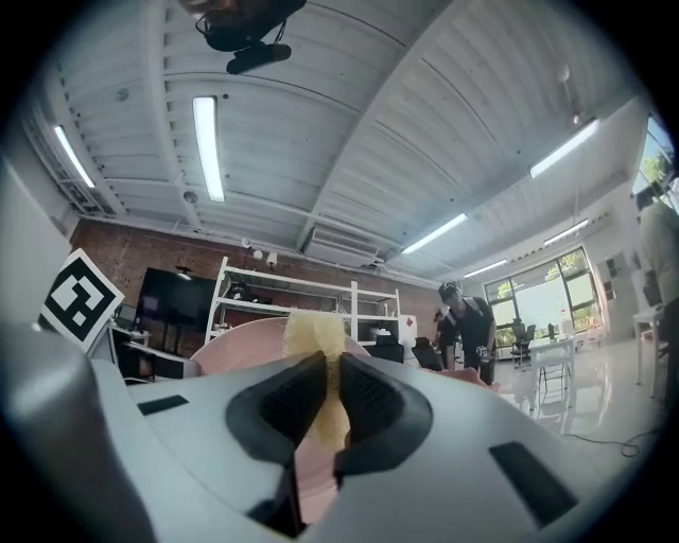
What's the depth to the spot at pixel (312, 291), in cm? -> Maybe 268.5 centimeters.
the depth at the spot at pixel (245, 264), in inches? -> The spot at pixel (245, 264) sits about 101.6 inches away.
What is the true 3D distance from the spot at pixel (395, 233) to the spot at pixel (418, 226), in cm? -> My estimate is 44.2 centimeters.
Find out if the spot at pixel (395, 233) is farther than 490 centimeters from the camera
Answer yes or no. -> no
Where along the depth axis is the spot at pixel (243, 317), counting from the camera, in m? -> Close to 2.307 meters.
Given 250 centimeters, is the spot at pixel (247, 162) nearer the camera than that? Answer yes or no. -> yes
